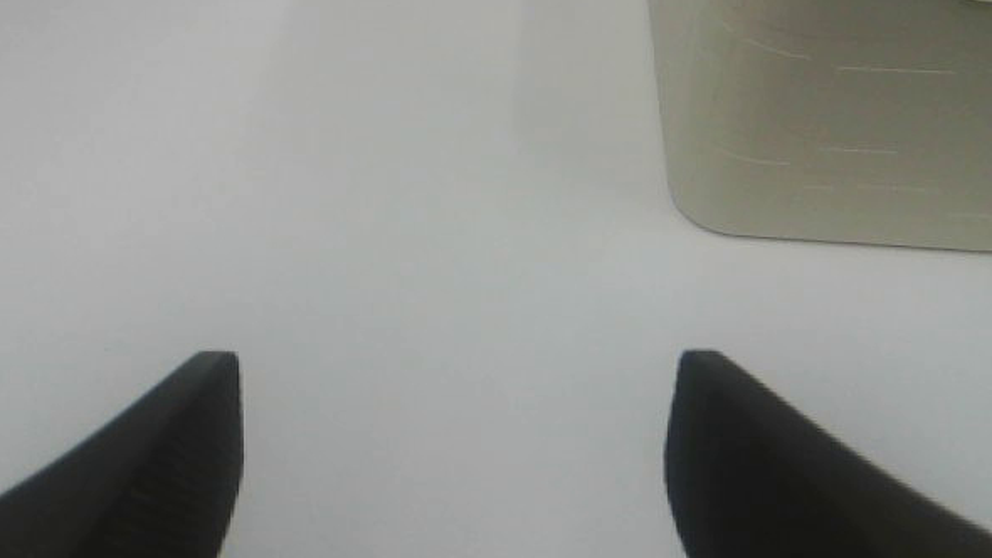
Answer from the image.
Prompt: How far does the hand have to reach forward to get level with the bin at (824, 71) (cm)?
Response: 24 cm

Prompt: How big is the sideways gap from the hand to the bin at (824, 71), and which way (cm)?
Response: 16 cm to the right

